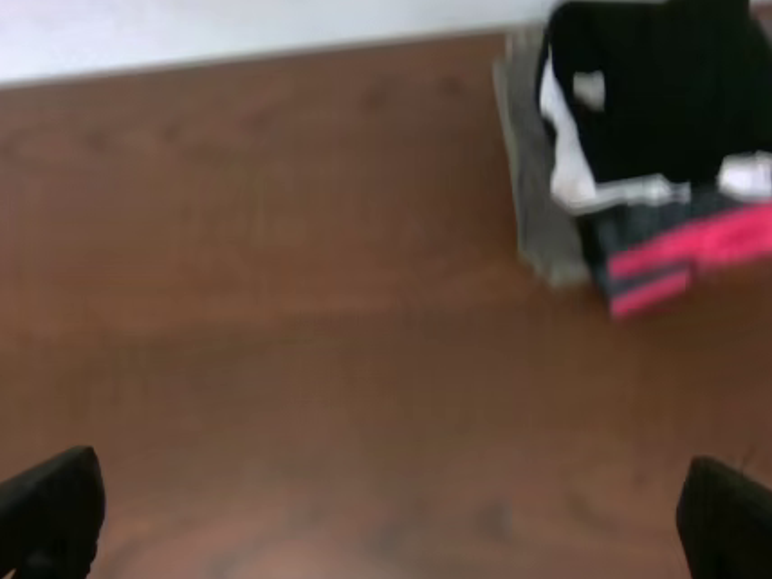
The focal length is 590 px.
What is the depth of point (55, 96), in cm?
72.7
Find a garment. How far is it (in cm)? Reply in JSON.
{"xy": [691, 105], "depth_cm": 48.0}
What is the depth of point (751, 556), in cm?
7.5
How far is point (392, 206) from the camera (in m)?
0.622
